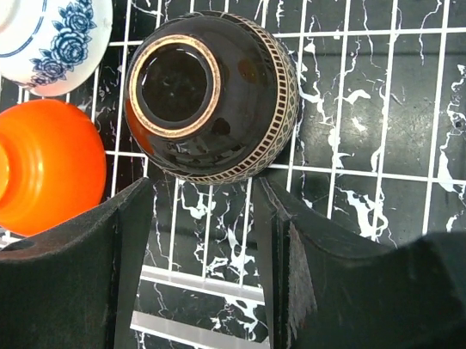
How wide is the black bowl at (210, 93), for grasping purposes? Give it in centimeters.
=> 10.1 cm.
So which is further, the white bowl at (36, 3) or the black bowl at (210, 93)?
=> The white bowl.
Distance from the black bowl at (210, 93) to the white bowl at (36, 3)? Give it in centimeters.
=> 14.7 cm.
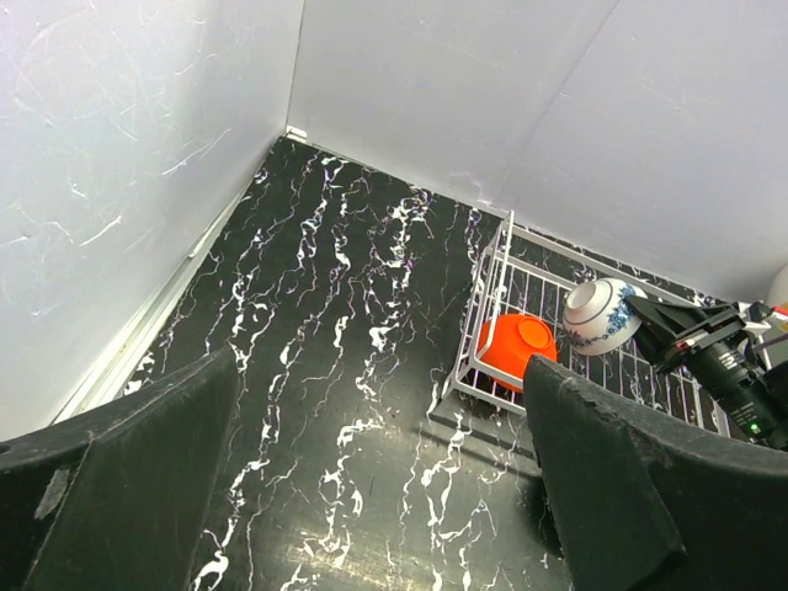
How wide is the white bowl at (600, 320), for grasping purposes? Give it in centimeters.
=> 9.2 cm.
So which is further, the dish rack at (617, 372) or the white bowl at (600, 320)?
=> The dish rack.
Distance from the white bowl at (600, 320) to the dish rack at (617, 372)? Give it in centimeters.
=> 18.6 cm.
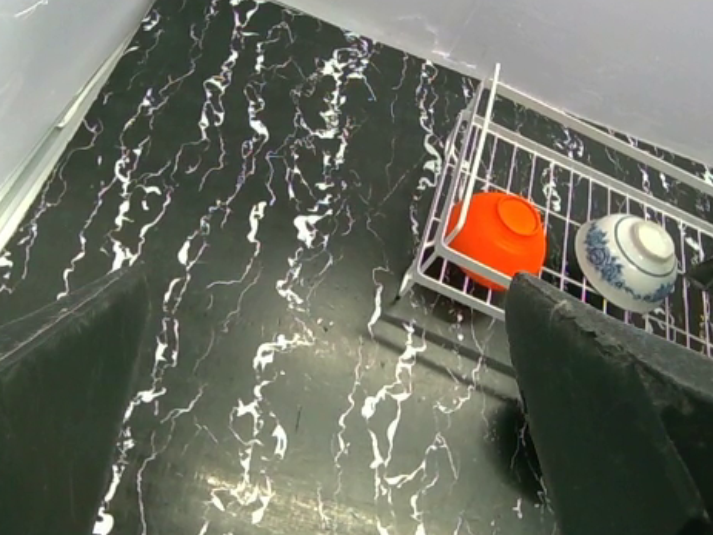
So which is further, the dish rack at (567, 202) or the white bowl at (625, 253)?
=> The dish rack.
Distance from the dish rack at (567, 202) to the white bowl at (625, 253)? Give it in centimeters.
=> 17.0 cm.
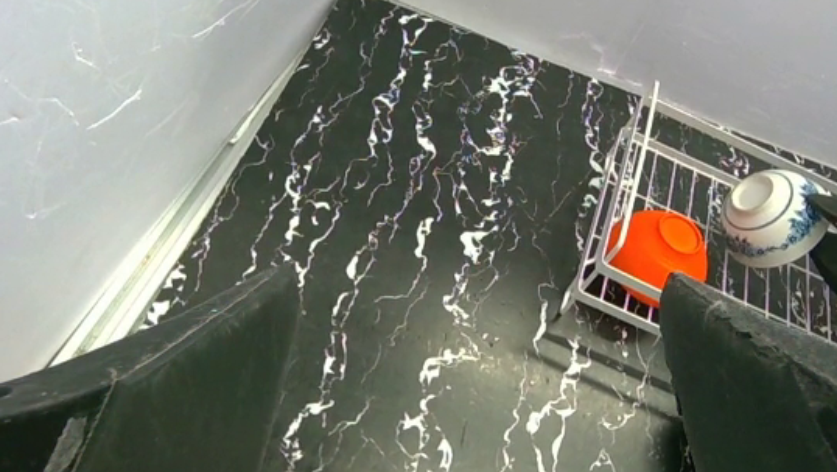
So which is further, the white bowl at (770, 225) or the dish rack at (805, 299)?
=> The dish rack.
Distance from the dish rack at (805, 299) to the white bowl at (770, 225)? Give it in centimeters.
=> 18.9 cm.
